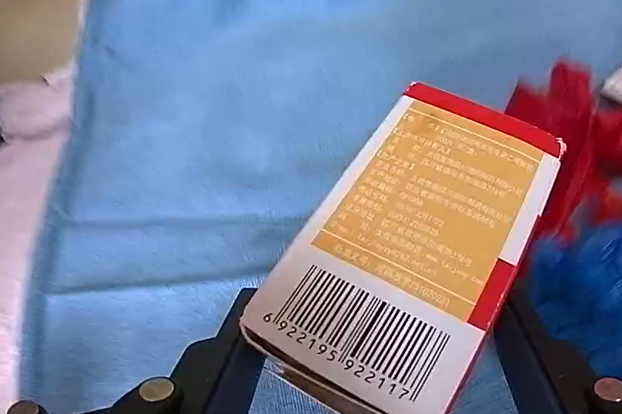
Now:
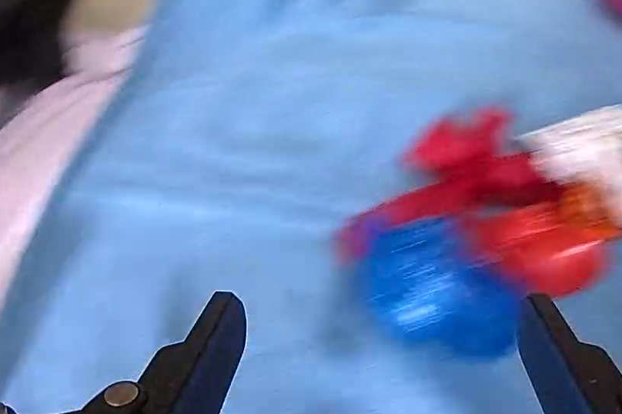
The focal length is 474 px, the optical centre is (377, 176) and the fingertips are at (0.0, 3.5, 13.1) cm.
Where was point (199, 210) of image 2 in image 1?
[228, 285]
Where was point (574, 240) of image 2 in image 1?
out of view
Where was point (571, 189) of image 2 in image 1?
out of view
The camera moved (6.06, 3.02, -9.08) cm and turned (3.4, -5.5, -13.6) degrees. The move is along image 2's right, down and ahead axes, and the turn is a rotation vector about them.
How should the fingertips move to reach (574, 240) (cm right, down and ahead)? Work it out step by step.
In image 1: out of view, so can't triangulate
Depth by eye ≈ 25.2 cm
Right of the camera ≈ 11.3 cm
Down from the camera ≈ 3.6 cm
Offset = (right, down, depth) − fingertips = (11.3, 3.6, 25.2) − (0.0, 3.5, 13.1) = (11.3, 0.1, 12.1) cm
Between the fingers? no
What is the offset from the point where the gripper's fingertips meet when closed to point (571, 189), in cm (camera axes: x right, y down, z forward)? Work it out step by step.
In image 1: out of view, so can't triangulate
Depth by eye ≈ 28.6 cm
Right of the camera ≈ 12.5 cm
Down from the camera ≈ 0.8 cm
Offset = (right, down, depth) − fingertips = (12.5, 0.8, 28.6) − (0.0, 3.5, 13.1) = (12.5, -2.7, 15.5) cm
Between the fingers? no
